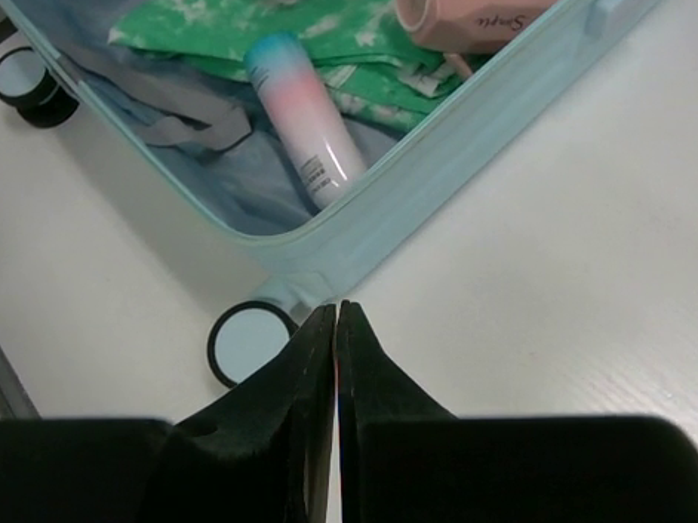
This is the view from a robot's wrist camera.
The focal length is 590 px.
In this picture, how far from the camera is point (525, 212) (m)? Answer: The camera is 0.399 metres from point (525, 212).
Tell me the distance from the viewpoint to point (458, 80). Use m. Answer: 0.407 metres from the camera.
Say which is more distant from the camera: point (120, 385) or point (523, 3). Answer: Point (120, 385) is further away.
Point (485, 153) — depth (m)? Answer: 0.385 metres from the camera.
